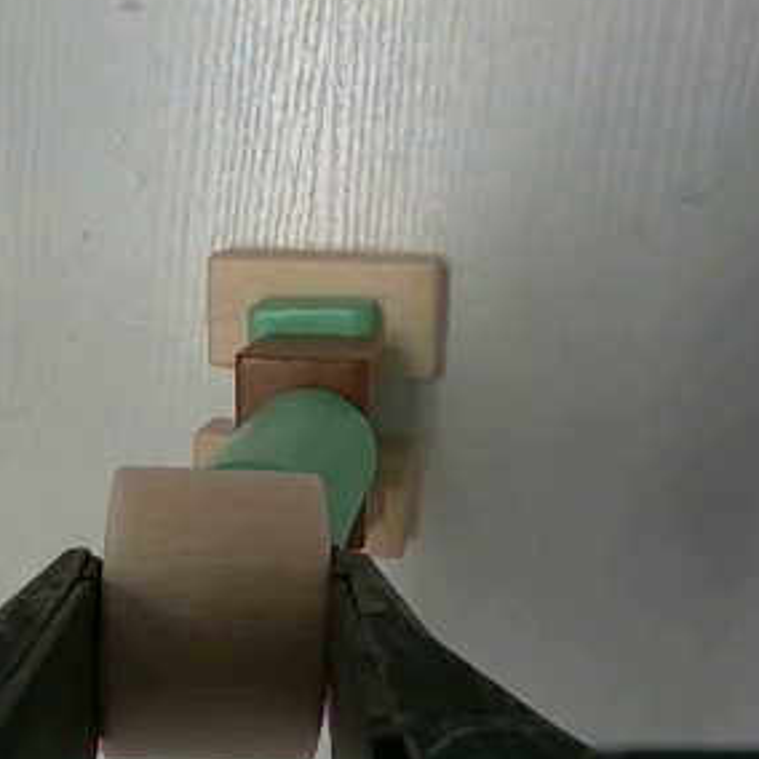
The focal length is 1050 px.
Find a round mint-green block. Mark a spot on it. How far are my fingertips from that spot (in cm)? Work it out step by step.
Where the fingertips would meet: pixel (217, 577), depth ≈ 14.9 cm
Round mint-green block: pixel (295, 316), depth ≈ 25.9 cm
Ahead = object depth - fingertip depth = 25.9 - 14.9 = 11.0 cm
Right of the fingertips ≈ 1.5 cm
Down from the fingertips ≈ -5.2 cm
Straight-line distance = sqrt(ahead^2 + right^2 + down^2) = sqrt(11.0^2 + 1.5^2 + (-5.2)^2) = 12.3 cm
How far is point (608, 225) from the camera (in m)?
0.263
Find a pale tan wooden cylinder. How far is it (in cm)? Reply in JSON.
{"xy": [212, 650], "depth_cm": 13.3}
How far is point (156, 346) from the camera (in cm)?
29.9
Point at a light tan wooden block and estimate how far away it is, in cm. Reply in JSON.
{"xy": [391, 501], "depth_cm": 28.1}
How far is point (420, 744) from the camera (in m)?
0.080
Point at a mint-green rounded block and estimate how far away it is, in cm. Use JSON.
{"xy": [308, 428], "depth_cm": 20.7}
